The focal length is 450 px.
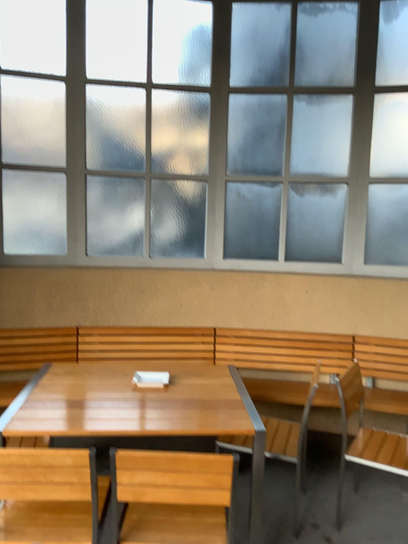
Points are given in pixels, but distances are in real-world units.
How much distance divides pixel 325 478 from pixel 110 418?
1.68m

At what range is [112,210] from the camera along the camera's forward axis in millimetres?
3686

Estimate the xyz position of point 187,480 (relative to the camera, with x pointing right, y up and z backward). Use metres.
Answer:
(-0.06, -0.78, -1.63)

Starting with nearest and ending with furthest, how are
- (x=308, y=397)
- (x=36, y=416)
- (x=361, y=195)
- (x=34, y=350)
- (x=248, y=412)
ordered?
(x=36, y=416) → (x=248, y=412) → (x=308, y=397) → (x=34, y=350) → (x=361, y=195)

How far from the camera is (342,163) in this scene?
3.65 meters

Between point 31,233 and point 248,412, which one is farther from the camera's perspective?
point 31,233

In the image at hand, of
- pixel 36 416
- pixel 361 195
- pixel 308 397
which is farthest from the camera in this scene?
pixel 361 195

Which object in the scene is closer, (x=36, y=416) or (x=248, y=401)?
(x=36, y=416)

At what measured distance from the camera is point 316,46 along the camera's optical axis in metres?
3.56

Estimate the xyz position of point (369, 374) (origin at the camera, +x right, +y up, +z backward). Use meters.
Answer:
(1.28, -0.83, -3.46)

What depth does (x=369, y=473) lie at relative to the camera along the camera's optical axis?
2977 millimetres

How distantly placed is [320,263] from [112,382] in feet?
6.66

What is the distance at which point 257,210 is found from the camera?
3.76 m

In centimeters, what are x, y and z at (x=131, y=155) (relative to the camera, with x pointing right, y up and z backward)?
(-58, 90, -365)

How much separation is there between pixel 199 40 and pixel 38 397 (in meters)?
2.91

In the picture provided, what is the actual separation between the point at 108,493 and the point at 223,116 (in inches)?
112

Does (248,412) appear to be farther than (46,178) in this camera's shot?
No

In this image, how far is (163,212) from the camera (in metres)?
3.74

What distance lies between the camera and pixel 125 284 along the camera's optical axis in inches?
142

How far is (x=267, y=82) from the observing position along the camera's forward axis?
3.63 m

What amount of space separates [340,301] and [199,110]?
1.91 m

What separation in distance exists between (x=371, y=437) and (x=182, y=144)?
2.54m

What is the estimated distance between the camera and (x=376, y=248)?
3656 millimetres
